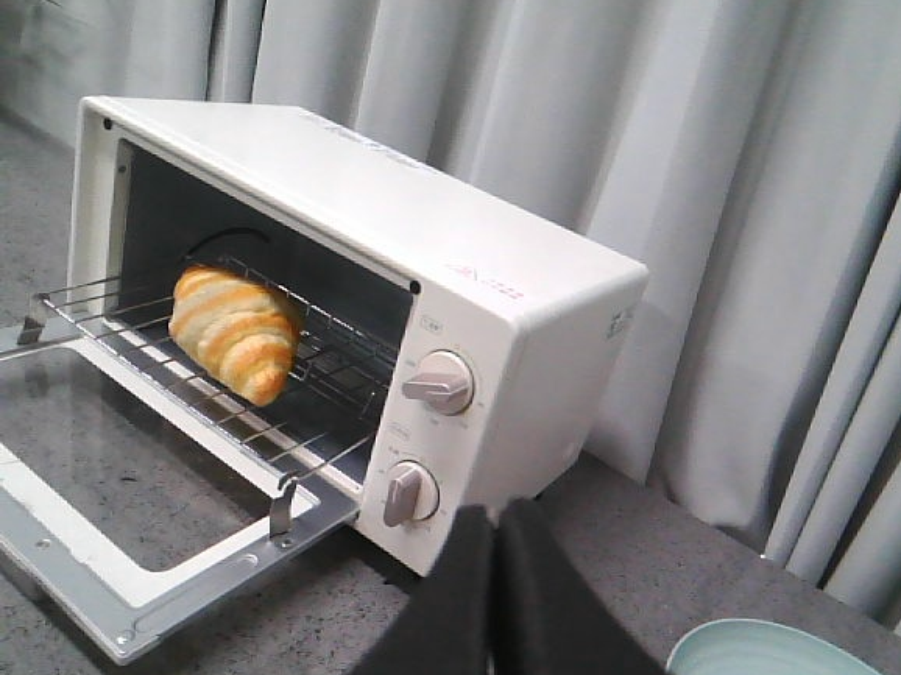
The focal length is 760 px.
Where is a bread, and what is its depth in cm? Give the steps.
Position in the image: (237, 328)
Endpoints: (174, 308), (291, 358)
Apparent size = √((291 - 174)² + (358 - 308)²) = 127 px
Physical size ≈ 8.7 cm
Distance from the camera = focal length × physical size / apparent size = 760 × 8.7 / 127 = 52.1 cm
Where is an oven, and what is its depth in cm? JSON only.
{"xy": [465, 321], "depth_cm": 41.3}
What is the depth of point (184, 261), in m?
0.611
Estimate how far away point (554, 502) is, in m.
0.624
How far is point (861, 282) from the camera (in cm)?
58.4
